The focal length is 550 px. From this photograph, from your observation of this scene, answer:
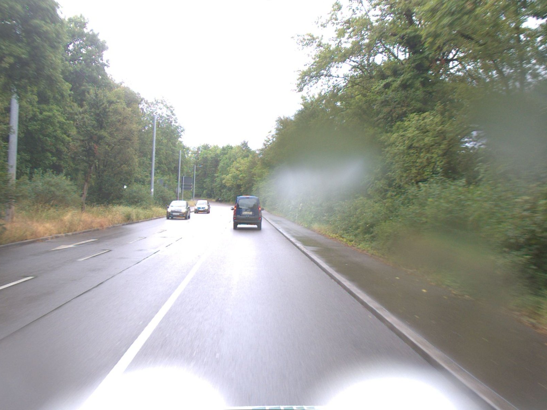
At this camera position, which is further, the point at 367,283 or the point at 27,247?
the point at 27,247

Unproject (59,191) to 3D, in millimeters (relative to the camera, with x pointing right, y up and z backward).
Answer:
(-9420, 582, -24251)

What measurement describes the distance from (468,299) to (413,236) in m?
4.79

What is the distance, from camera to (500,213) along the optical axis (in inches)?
379

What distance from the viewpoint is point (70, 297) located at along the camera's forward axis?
338 inches

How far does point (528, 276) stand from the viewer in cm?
892

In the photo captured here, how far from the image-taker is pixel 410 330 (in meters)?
6.66

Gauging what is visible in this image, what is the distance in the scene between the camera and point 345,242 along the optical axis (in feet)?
68.1

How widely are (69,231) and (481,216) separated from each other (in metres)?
17.7

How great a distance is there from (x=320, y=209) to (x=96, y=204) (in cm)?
1334

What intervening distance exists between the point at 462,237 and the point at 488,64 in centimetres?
521

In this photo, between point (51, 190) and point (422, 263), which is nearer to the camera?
point (422, 263)

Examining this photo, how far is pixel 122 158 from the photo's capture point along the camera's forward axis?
1374 inches

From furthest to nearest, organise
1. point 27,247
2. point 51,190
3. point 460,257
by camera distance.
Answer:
point 51,190 > point 27,247 > point 460,257

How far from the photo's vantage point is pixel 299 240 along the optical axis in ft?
70.4

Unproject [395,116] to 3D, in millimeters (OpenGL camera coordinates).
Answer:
(4131, 2863, -18714)

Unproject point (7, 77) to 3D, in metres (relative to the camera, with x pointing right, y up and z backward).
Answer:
(-7.34, 3.35, -15.11)

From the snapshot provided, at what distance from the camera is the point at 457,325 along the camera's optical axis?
6.80 m

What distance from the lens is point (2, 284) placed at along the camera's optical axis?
978 cm

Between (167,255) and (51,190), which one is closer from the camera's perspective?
(167,255)

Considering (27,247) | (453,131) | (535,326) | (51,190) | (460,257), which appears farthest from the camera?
(51,190)

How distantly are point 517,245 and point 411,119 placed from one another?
9.44 meters

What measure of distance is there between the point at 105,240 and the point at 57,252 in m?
5.47
